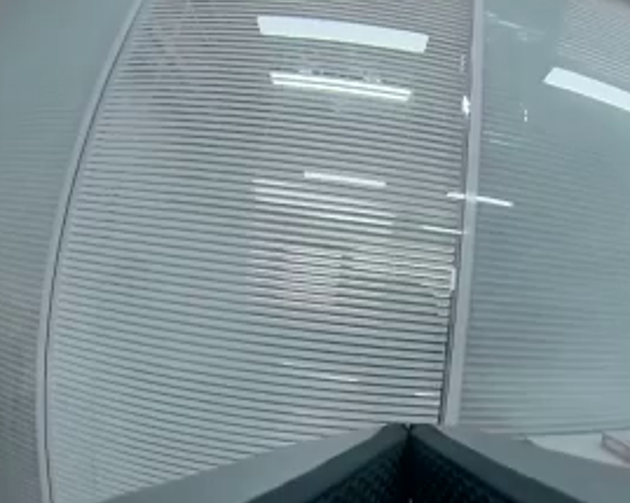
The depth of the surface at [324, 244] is 32.7 in.
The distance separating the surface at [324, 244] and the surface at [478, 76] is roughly 25.1 in.
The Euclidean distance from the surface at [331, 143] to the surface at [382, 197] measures 7.4 in.
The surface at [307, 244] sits 32.8 in from the camera.
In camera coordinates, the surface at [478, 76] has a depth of 33.6 in.
